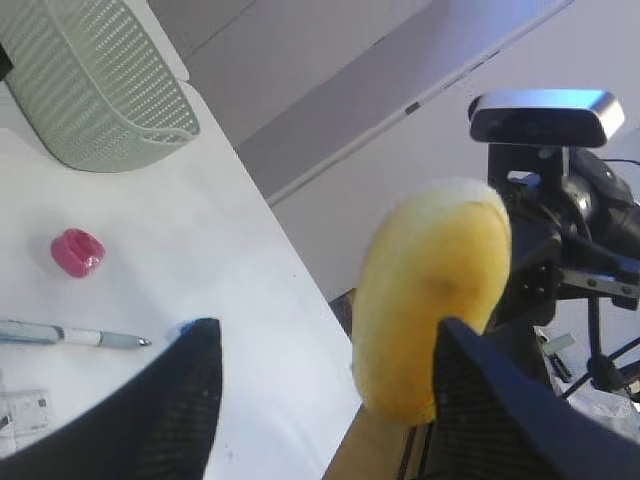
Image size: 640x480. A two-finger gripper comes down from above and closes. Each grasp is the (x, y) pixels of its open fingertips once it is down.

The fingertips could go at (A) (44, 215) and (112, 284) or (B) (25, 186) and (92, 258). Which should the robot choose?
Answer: A

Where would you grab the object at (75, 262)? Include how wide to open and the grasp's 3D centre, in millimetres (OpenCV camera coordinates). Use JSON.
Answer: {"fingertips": [[46, 228], [99, 281]], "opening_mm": 62, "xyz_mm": [-215, 28, 431]}

